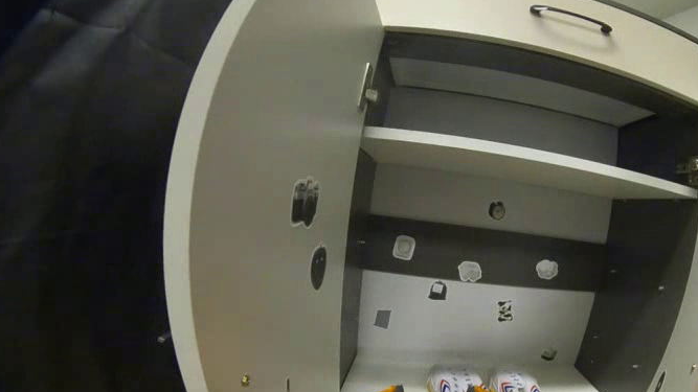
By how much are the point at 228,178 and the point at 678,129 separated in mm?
577

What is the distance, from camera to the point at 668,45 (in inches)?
10.36

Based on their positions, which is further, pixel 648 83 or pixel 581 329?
pixel 581 329

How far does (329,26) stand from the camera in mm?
204

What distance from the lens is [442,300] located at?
609 mm

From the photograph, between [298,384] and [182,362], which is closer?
[182,362]

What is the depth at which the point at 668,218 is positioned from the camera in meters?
0.332

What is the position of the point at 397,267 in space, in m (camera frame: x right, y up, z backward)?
(0.091, -0.157, -0.632)

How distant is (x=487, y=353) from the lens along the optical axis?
0.583 meters

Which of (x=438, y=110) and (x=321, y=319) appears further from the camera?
(x=438, y=110)

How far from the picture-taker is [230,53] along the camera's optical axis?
11.5 centimetres

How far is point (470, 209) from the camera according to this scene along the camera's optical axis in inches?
23.69

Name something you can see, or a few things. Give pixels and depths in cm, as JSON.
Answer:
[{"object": "open shoe cabinet", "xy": [540, 45], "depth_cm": 32.2}]

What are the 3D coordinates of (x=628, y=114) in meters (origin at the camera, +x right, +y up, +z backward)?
(0.472, 0.193, -0.426)

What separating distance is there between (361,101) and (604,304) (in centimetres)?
60.2

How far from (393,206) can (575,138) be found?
0.400 m

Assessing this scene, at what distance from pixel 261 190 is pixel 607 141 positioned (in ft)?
2.220

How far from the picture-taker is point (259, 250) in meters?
0.164
